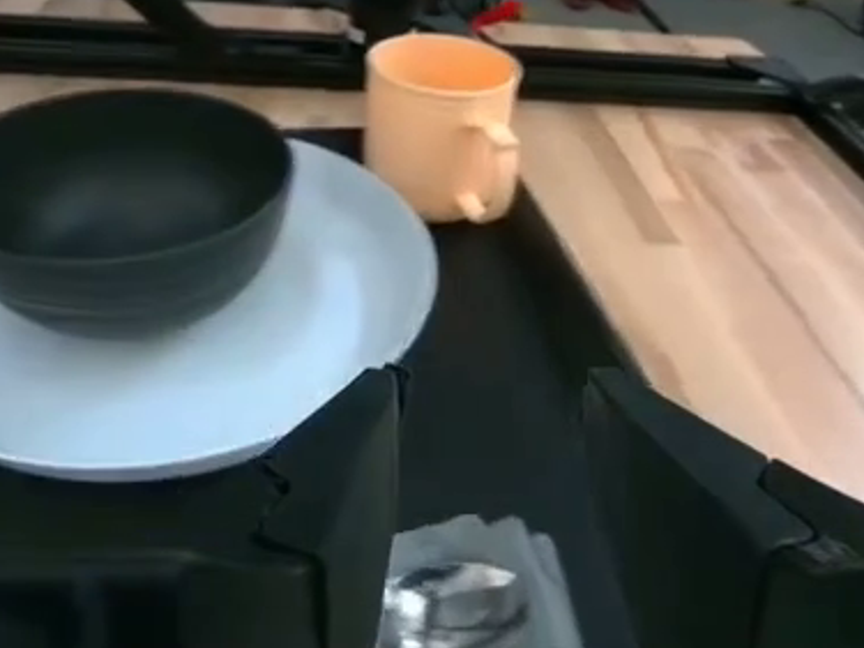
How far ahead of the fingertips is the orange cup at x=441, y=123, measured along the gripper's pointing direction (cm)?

~31.2 centimetres

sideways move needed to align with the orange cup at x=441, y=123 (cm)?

0.6 centimetres to the left

